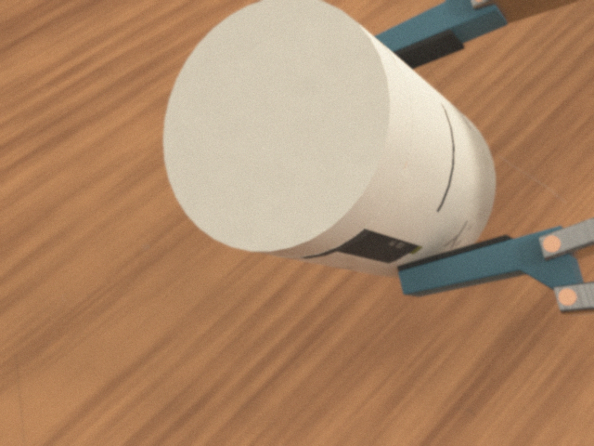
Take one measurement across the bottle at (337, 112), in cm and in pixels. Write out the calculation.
Physical size ≈ 6.2 cm
Endpoints: (308, 262), (356, 23)
Size in the image = √((356 − 308)² + (262 − 23)²) = 244 px
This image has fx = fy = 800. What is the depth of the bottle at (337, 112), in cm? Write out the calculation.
Depth = focal length × physical size / size in the image = 800 × 6.2 / 244 = 20.3 cm
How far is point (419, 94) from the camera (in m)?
0.21
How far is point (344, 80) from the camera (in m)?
0.19
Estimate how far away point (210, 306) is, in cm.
42.3
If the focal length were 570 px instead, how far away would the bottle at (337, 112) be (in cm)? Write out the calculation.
Depth = focal length × physical size / size in the image = 570 × 6.2 / 244 = 14.5 cm
